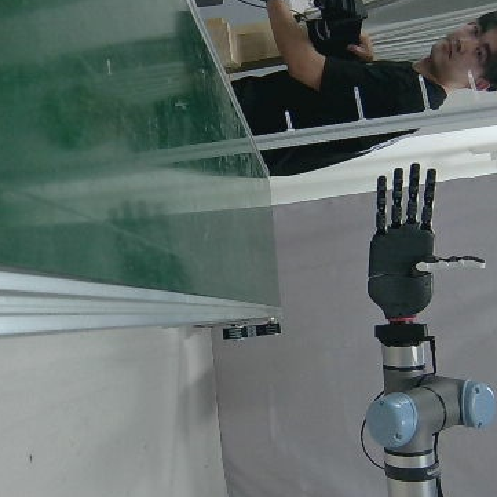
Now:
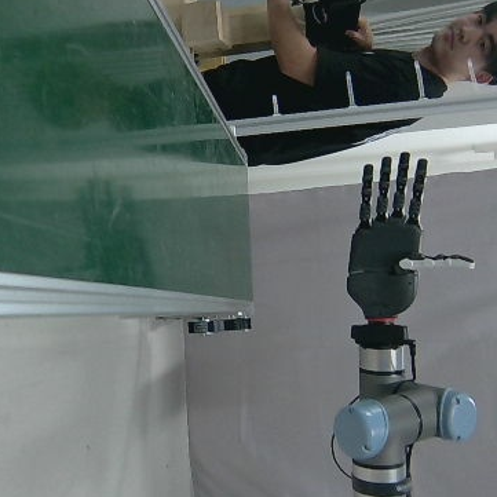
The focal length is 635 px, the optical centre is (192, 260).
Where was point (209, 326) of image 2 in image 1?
[243, 332]
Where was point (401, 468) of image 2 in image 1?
[430, 454]
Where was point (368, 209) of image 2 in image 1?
[383, 218]
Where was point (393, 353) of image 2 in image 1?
[414, 349]
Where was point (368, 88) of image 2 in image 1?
[372, 97]
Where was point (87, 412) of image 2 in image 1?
[144, 415]
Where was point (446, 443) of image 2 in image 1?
[469, 431]
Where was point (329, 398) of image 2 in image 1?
[353, 396]
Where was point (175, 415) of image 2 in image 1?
[209, 417]
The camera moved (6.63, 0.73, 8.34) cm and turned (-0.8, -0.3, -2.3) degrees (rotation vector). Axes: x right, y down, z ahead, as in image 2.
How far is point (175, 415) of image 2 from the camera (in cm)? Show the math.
Match in image 1: (209, 417)
Lens distortion: small
Corrected for the turn = (209, 417) rotated by (0.8, 0.3, 2.3) degrees = (206, 408)
Shift in x = 206 - 175 = 31 px
Pixels from centre = 206 - 192 = 14 px
Depth = (focal length · move right - pixels from centre · move ahead) / shift = (635 · 6.63 - 14 · 8.34) / 31 = (4210.05 - 116.76) / 31 = 4093.29 / 31 = 132.0 cm
